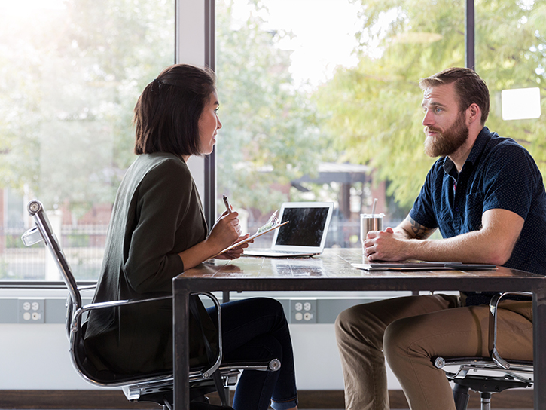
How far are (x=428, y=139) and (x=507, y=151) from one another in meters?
0.32

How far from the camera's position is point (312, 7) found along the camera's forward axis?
9.38 ft

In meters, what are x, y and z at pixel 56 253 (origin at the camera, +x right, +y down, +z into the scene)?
(-0.62, 0.14, 1.42)

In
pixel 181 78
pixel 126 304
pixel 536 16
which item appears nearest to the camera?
pixel 126 304

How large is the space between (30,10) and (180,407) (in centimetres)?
252

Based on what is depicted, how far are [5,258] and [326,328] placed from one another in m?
1.86

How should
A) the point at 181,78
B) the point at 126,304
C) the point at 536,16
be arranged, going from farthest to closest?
the point at 536,16
the point at 181,78
the point at 126,304

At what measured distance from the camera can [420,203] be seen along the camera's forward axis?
2134mm

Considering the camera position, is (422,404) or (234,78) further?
(234,78)

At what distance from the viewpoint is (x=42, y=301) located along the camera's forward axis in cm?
265

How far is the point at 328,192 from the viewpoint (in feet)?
9.55

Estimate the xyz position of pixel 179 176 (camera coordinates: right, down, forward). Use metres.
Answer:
(-0.27, -0.08, 1.45)

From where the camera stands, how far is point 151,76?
9.34 ft

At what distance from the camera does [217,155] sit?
2.87 meters

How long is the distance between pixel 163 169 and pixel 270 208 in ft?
4.94

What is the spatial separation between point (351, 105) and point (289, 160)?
1.57 feet

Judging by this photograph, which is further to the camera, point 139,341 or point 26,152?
point 26,152

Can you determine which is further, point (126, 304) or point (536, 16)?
point (536, 16)

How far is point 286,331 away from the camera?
1713 mm

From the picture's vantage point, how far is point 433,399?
4.78 ft

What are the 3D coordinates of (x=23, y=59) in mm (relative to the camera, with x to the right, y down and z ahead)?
(-1404, -821, 2812)

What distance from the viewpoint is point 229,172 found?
2895mm

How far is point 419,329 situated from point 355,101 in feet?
5.46
